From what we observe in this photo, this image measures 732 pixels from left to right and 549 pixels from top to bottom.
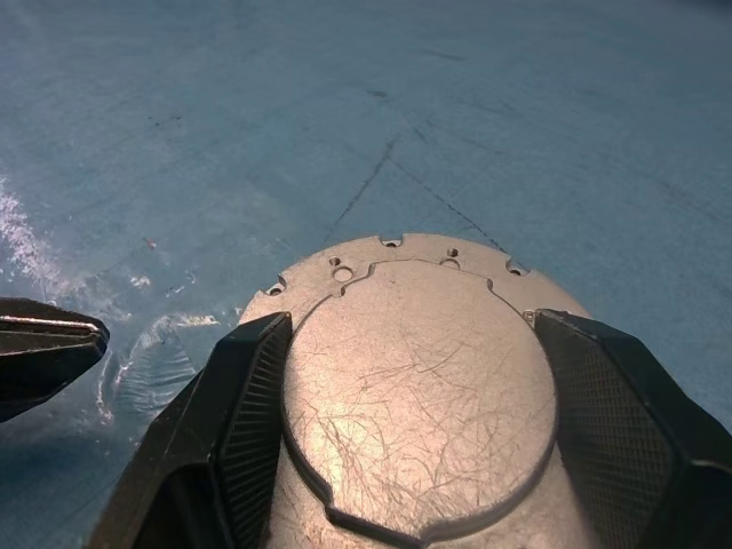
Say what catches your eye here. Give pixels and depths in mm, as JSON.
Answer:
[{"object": "grey lid", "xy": [418, 390], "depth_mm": 89}]

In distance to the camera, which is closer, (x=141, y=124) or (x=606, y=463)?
(x=606, y=463)

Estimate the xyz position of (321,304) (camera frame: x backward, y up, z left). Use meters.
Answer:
(-0.104, -0.007, 0.009)

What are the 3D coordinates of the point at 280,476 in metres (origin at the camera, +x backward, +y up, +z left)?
(-0.083, -0.037, 0.014)

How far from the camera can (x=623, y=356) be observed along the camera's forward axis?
7.7 centimetres

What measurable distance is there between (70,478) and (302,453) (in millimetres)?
83

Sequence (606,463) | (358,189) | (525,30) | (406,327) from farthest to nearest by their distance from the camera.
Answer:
(525,30) > (358,189) > (406,327) > (606,463)

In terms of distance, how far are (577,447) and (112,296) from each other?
154mm

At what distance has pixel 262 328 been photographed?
3.56 inches

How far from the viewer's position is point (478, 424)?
0.278 feet

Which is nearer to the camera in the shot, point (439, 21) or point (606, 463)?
point (606, 463)

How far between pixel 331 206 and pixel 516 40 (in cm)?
21.8

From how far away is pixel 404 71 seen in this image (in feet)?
0.91

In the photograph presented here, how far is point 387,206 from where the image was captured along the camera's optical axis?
0.20 m

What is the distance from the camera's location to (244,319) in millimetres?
106

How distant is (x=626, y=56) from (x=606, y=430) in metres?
0.32

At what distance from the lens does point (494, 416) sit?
0.09 metres

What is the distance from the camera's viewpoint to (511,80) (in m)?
0.27
